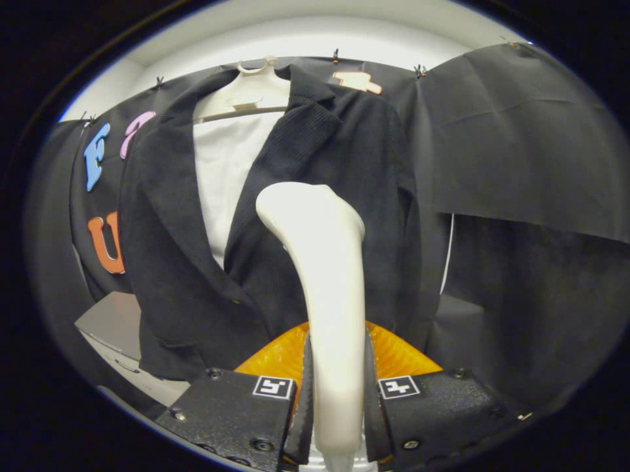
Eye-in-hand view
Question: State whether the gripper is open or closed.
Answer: The gripper is closed around a white, curved-headed object.

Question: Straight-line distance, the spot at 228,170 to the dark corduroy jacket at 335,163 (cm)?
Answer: 11.4

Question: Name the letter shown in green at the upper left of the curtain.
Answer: It's a blue F, not green.

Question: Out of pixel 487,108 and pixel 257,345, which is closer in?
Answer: pixel 257,345

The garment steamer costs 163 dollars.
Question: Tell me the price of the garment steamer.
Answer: 163 dollars

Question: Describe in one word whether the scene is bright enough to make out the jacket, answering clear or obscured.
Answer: Clear

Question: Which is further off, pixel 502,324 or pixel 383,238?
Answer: pixel 502,324

